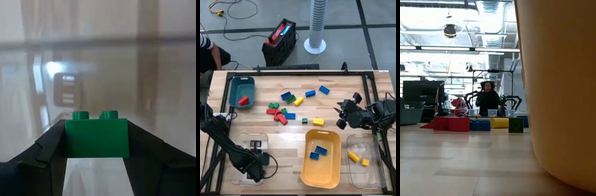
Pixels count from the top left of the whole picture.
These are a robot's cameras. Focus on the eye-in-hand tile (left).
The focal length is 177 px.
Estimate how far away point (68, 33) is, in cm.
14.2
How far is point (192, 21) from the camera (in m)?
0.127
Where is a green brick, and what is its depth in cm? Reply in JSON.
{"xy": [97, 135], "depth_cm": 8.7}
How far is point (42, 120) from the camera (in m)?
0.167
